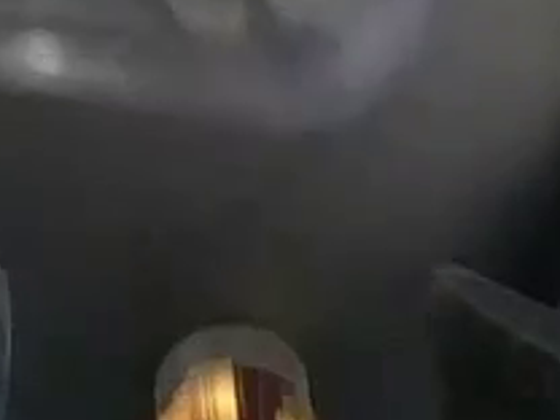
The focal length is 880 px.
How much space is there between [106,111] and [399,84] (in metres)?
0.08

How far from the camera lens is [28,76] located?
23.7 cm

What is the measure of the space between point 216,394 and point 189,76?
0.10 m

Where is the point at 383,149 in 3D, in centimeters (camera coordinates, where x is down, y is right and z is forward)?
(-1.8, 2.8, 25.9)

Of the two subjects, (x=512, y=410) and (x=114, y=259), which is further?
(x=114, y=259)

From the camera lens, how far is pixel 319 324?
28.2 centimetres

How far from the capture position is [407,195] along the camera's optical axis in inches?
10.46

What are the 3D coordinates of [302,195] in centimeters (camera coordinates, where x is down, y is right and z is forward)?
(-0.5, 0.6, 26.2)

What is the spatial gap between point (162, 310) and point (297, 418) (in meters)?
0.05

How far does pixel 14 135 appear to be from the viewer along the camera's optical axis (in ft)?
0.80

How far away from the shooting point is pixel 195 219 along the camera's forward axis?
262mm

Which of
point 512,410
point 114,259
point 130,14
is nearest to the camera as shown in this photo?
point 512,410

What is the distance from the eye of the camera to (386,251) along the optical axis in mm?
273

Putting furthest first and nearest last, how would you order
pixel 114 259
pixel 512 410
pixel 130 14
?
pixel 114 259
pixel 130 14
pixel 512 410

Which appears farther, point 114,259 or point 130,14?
point 114,259

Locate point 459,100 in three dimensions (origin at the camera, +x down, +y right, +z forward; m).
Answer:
(-0.031, 0.049, 0.255)

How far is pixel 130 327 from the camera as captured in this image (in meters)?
0.28

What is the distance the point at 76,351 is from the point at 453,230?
4.82 inches

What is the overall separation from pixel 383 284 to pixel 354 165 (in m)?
0.04

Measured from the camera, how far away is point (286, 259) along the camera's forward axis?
271 mm

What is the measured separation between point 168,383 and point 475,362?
19.7 cm

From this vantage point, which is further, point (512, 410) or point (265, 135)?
point (265, 135)

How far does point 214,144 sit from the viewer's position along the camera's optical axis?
252mm
